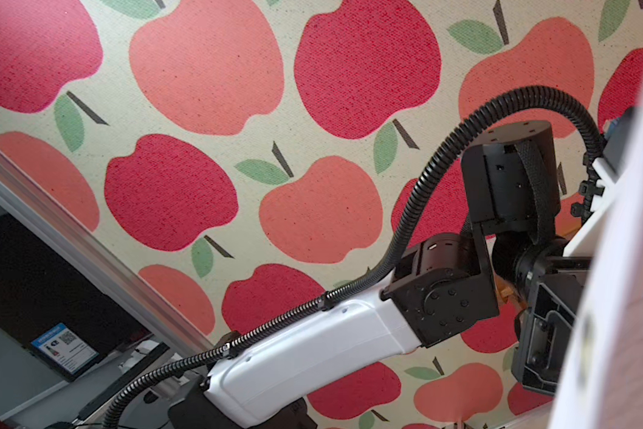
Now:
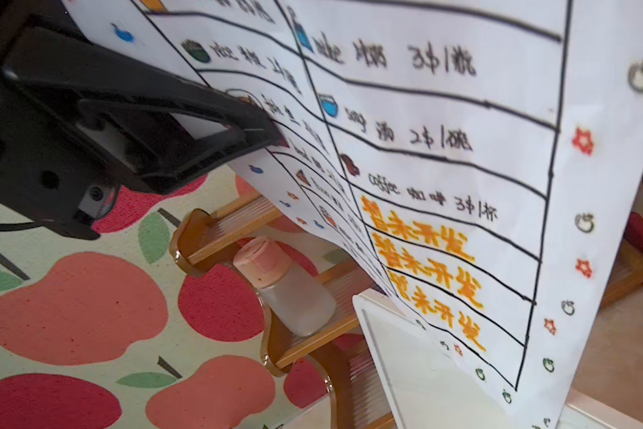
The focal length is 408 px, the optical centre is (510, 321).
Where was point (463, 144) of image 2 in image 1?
moved
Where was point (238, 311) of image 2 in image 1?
[496, 331]
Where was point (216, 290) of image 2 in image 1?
hidden
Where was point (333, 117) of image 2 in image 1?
moved
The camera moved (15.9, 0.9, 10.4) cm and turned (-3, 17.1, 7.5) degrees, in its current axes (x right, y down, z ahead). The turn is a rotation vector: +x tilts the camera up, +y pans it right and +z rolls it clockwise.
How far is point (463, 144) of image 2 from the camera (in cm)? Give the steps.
In image 1: it moved, so can't triangulate
Depth by eye ≈ 11.4 cm
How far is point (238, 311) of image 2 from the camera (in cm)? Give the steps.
In image 1: (496, 331)
Lens distortion: small
Corrected for the turn = (496, 331) rotated by (3, -17.1, -7.5) degrees = (369, 320)
Parallax in x = 369 − 238 = 131 px
Pixels from centre = 369 − 510 = -141 px
Depth = (focal length × move right − pixels from centre × move ahead) / parallax = (408 × 15.9 − (-141) × 10.4) / 131 = (6487.2 − (-1466.4)) / 131 = 7953.6 / 131 = 60.7 cm
